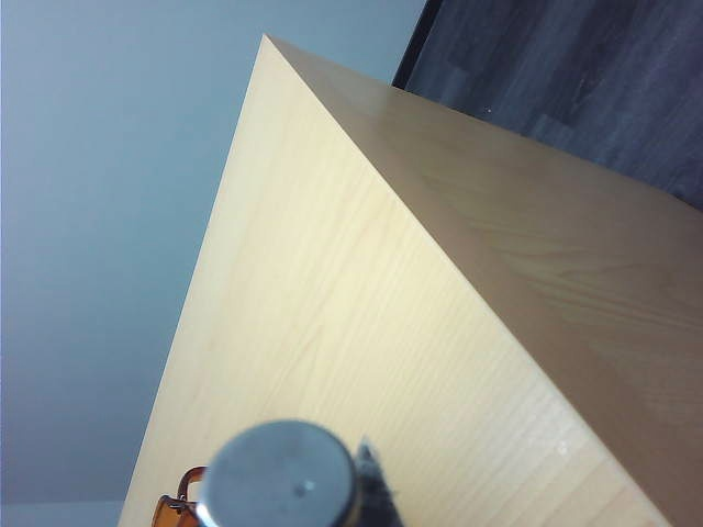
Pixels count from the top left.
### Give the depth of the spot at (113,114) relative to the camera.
1.491m

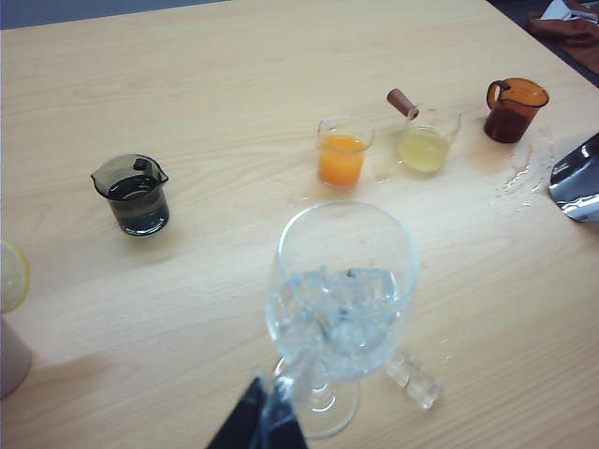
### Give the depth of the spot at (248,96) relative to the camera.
0.575m

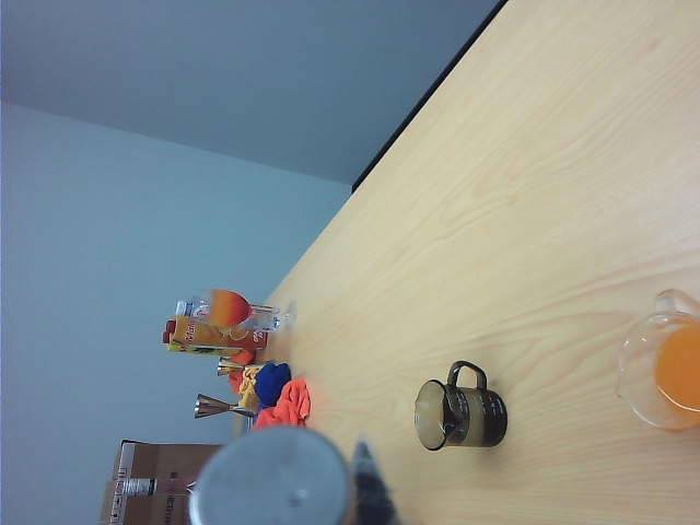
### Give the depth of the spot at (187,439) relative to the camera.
1.950m

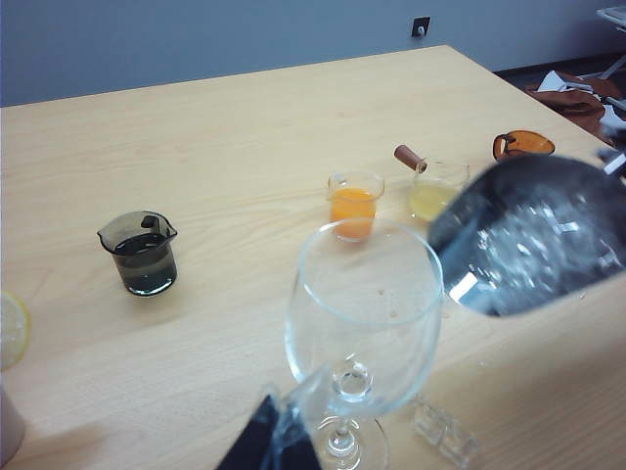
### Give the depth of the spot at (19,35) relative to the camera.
1.404m

